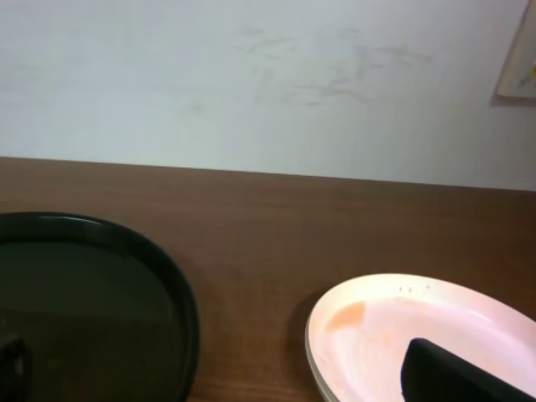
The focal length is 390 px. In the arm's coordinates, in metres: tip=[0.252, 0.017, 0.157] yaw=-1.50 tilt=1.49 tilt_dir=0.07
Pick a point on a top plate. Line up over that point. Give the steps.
Top plate: pixel (381, 310)
Going straight down, the gripper lands: below the picture
Error right in the picture ≈ 0.152 m
Error up in the picture ≈ 0.194 m
Picture right, in the arm's axes = (cos(yaw), sin(yaw)) = (cos(-1.50), sin(-1.50)) = (0.071, -0.997)
Picture up, in the arm's axes = (-sin(yaw), cos(yaw)) = (0.997, 0.071)
Move = error right · picture right + error up · picture up = 0.152 · (0.071, -0.997) + 0.194 · (0.997, 0.071) = (0.204, -0.138) m
Target = tip + move = (0.252, 0.017) + (0.204, -0.138) = (0.456, -0.121) m
Distance to move = √(0.204² + (-0.138)²) = 0.246 m
Lined up already (within 0.02 m)? 0.246 ≥ 0.02, so no
